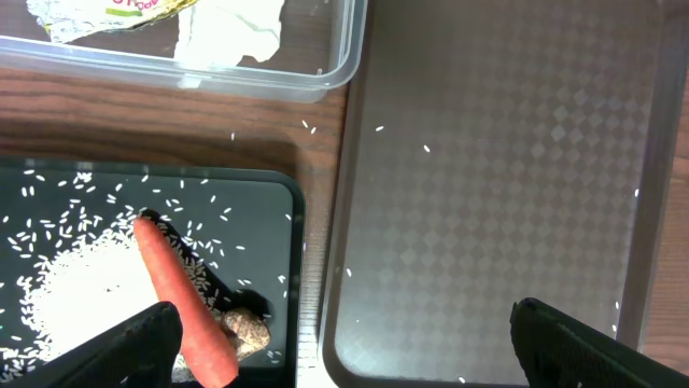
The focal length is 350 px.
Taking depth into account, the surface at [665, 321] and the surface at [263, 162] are 16 inches apart.
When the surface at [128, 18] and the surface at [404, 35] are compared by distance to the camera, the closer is the surface at [128, 18].
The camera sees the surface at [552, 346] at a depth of 3 inches.
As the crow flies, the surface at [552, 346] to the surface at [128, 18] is 12 inches.
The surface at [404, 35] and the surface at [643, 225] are 11 inches apart.
